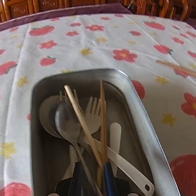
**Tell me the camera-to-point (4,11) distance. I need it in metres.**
The camera is separated from point (4,11) by 0.911 m.

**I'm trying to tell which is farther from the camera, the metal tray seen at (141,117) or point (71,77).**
Comparing how far the metal tray seen at (141,117) and point (71,77) are from the camera, the farther is point (71,77).

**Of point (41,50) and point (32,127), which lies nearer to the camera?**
Point (41,50) and point (32,127) differ in depth, and the closer of them is point (32,127).

